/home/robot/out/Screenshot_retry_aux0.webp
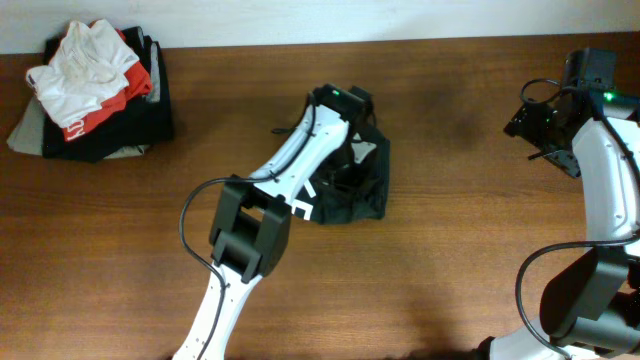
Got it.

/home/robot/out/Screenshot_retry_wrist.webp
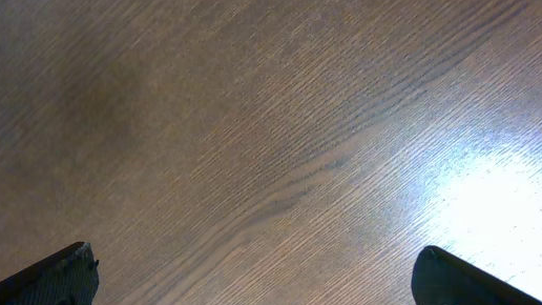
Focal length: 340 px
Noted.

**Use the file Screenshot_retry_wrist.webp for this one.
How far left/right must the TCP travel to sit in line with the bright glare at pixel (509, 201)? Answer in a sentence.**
The left/right displacement of the bright glare at pixel (509, 201) relative to the tool tip is 19.1 centimetres to the right.

